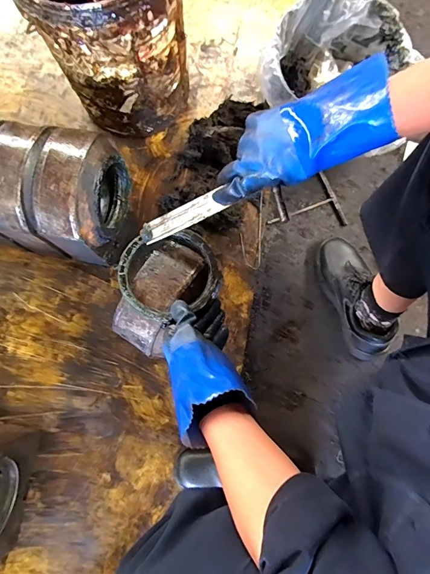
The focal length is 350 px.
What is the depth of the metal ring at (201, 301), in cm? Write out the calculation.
Edges: (117, 274), (221, 274)
Actual size ~ 16.6 cm
Size in pixels = 221 - 117 = 104 px
Distance from the camera = focal length * actual size / size in pixels = 350 * 16.6 / 104 = 55.9 cm
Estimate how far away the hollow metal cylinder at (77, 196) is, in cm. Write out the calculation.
Edges: (83, 130), (83, 262)
Actual size ~ 26.8 cm
Size in pixels = 262 - 130 = 132 px
Distance from the camera = focal length * actual size / size in pixels = 350 * 26.8 / 132 = 71.1 cm
